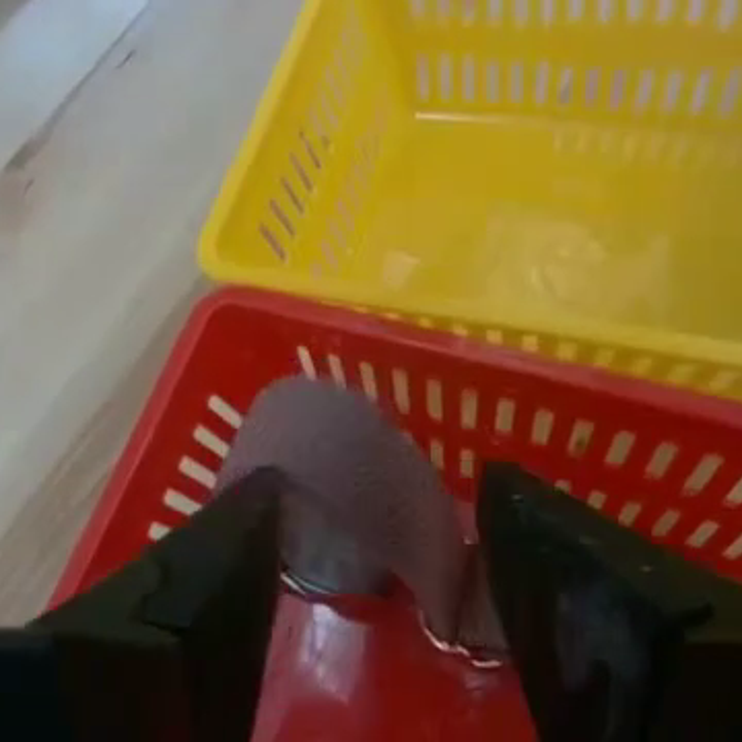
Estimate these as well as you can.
1. Determine the displacement, expressed in the gripper frame, that brings the fingertips to the maroon stick @ (353,495). I need it in millimeters. Count right and up and forward as positive.
(-5, -2, 3)
